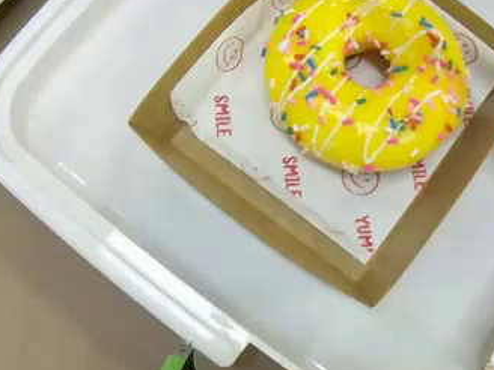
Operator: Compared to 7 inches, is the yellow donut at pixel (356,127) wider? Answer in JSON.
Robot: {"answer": false}
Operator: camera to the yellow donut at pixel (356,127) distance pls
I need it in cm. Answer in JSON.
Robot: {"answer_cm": 22.5}
